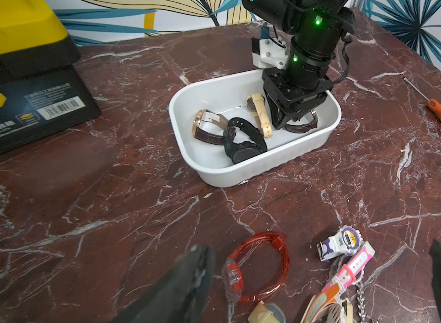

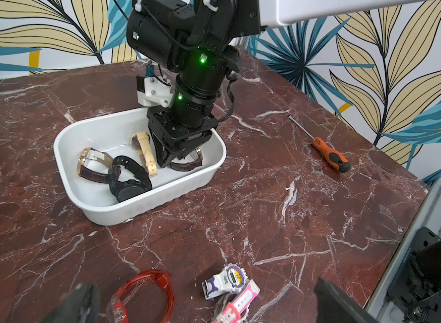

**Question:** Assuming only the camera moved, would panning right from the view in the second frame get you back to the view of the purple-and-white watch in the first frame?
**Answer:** no

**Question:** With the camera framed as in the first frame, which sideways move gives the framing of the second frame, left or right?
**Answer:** right

